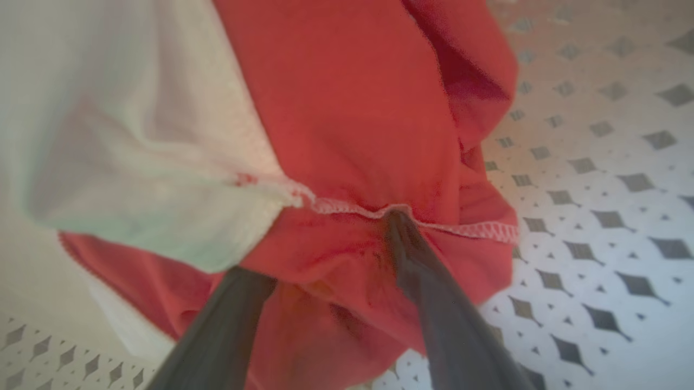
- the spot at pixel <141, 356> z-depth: 14.5 centimetres
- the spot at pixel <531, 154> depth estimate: 18.2 centimetres
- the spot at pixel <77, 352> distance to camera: 13.5 centimetres
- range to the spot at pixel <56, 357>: 12.9 centimetres
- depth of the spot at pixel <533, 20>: 15.2 centimetres
